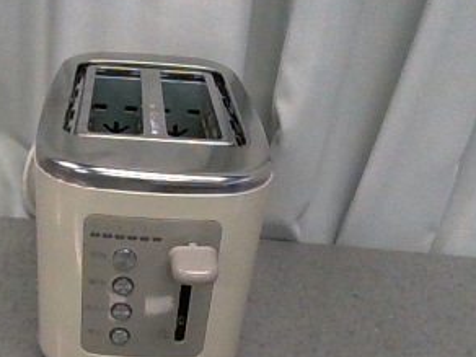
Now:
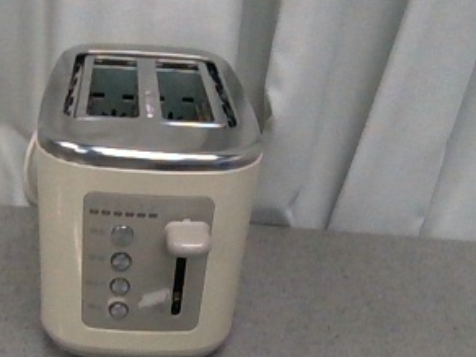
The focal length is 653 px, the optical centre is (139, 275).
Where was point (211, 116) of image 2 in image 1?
[218, 132]
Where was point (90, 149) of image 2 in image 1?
[91, 169]
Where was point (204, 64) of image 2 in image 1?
[211, 75]
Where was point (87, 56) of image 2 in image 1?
[89, 66]
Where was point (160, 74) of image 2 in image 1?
[165, 85]
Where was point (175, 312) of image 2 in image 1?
[179, 338]
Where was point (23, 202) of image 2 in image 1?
[22, 214]
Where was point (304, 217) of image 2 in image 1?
[311, 232]
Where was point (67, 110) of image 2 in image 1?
[67, 125]
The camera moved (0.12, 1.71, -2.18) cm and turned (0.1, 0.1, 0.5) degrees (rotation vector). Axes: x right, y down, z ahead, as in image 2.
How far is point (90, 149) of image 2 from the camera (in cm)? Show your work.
Match in image 1: (91, 169)
Lens distortion: small
With the camera's turn undone = (91, 169) rotated by (-0.1, -0.1, -0.5) degrees = (89, 171)
Parallax in y = 171 − 149 = 22 px
Pixels from centre = 171 − 275 = -104 px
Depth = (focal length × move down − pixels from centre × move ahead) ÷ parallax = (653 × 1.71 − (-104) × (-2.18)) ÷ 22 = (1116.63 − 226.72) ÷ 22 = 889.91 ÷ 22 = 40.5 cm
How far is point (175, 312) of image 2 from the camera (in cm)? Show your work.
Match in image 1: (179, 338)
Lens distortion: small
With the camera's turn undone = (179, 338) rotated by (-0.1, -0.1, -0.5) degrees = (178, 339)
Parallax in y = 339 − 312 = 27 px
Pixels from centre = 339 − 275 = 64 px
Depth = (focal length × move down − pixels from centre × move ahead) ÷ parallax = (653 × 1.71 − 64 × (-2.18)) ÷ 27 = (1116.63 − (-139.52)) ÷ 27 = 1256.15 ÷ 27 = 46.5 cm
